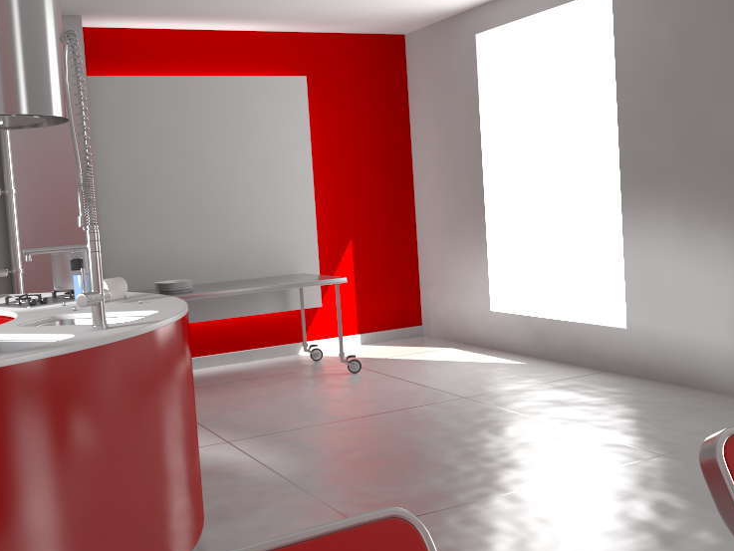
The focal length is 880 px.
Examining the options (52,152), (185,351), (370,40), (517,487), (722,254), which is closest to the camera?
(185,351)

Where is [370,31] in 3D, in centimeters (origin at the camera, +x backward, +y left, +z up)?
(-730, -3, 202)

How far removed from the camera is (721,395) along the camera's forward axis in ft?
16.6

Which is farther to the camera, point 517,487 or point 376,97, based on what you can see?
point 376,97

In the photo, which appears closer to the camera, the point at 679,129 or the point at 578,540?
the point at 578,540

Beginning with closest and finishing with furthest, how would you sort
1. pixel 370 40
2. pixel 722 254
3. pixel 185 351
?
pixel 185 351 < pixel 722 254 < pixel 370 40

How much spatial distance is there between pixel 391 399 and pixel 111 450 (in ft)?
10.1

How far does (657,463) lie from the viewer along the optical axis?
12.8 ft

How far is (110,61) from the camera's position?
6.36 metres

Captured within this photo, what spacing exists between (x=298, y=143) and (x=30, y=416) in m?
4.79

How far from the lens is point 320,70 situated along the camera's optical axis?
23.6 ft

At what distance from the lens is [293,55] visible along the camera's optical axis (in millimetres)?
7066

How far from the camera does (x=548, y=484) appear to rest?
3.69 metres

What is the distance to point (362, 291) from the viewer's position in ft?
24.5

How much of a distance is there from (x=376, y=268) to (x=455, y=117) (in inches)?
56.4

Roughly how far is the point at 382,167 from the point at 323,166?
565 mm

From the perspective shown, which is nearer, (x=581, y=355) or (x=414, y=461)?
(x=414, y=461)

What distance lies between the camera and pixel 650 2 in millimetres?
5216

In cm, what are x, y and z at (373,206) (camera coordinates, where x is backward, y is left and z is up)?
(-748, -6, 58)

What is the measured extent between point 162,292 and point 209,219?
0.84 meters

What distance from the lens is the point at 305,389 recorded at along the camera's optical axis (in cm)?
582

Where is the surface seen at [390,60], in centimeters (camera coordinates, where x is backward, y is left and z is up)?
(-750, -20, 183)

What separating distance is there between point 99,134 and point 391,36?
273 centimetres
